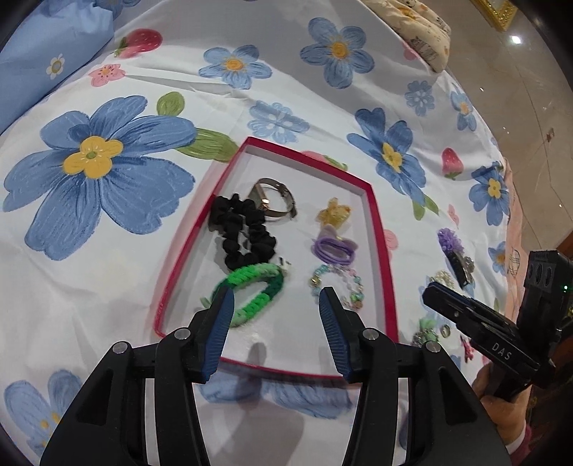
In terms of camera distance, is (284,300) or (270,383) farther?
(284,300)

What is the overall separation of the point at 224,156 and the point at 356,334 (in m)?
0.271

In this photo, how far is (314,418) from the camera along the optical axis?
0.116 meters

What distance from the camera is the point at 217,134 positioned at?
29.4 cm

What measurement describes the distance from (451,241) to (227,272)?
1.590 feet

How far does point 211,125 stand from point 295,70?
0.244 metres

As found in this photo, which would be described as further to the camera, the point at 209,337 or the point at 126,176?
the point at 126,176

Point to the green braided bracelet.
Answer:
[251,290]

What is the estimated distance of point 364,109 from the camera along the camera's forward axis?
17.34 inches

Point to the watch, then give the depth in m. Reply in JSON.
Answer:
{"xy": [276, 197], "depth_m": 0.276}

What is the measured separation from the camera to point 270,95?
0.369 metres

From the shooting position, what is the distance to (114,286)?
140 millimetres

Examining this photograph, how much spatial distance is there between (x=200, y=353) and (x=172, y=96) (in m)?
0.386

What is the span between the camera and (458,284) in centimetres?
34.2

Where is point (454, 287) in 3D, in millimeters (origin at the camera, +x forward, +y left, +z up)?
(322, -355, -103)

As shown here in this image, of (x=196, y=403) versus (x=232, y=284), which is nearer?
(x=196, y=403)

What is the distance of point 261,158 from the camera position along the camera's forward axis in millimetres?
310

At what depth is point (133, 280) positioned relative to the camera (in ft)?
0.500

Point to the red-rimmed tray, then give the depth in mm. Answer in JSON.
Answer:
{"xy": [380, 229], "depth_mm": 273}

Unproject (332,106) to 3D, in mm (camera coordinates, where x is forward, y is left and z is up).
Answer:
(429, -127, 294)
